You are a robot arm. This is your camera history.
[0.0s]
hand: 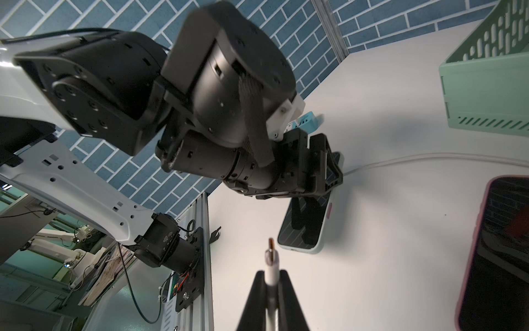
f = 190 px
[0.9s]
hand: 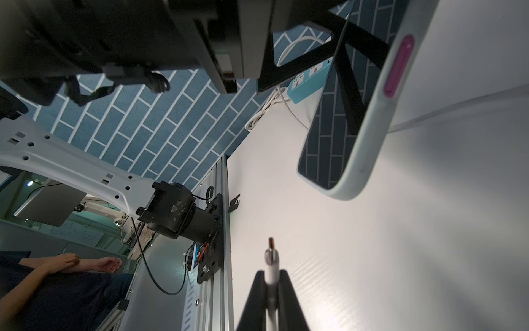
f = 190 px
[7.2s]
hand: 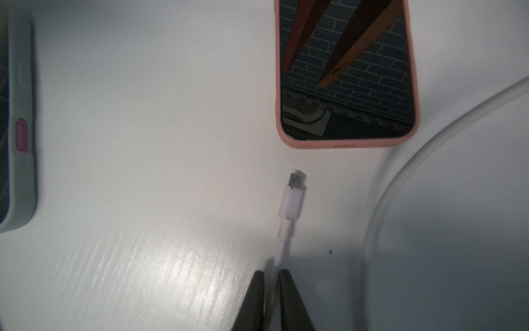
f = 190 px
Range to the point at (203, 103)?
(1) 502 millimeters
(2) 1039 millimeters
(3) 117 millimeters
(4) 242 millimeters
3
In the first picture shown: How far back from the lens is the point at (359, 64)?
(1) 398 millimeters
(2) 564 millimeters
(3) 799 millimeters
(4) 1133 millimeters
2
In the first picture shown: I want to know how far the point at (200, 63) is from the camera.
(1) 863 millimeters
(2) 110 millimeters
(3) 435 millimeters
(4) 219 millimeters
2
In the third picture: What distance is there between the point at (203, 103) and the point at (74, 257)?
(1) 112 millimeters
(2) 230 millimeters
1
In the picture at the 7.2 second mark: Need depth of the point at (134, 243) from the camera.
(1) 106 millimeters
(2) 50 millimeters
1
